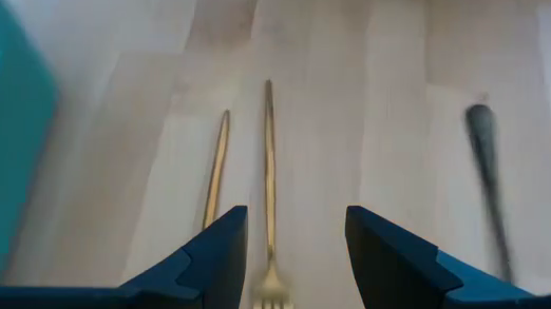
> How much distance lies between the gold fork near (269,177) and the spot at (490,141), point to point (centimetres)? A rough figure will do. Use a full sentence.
A string stretched from the gold fork near (269,177) to the spot at (490,141) would measure 16 cm.
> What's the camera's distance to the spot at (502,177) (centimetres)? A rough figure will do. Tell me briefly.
The scene depth at the spot at (502,177) is 24 cm.
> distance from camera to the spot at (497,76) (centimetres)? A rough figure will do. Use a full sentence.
The spot at (497,76) lies at roughly 27 cm from the camera.
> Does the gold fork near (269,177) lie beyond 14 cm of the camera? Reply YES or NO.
YES.
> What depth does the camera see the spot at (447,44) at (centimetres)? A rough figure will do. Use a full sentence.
From where the picture was taken, the spot at (447,44) is about 27 cm away.
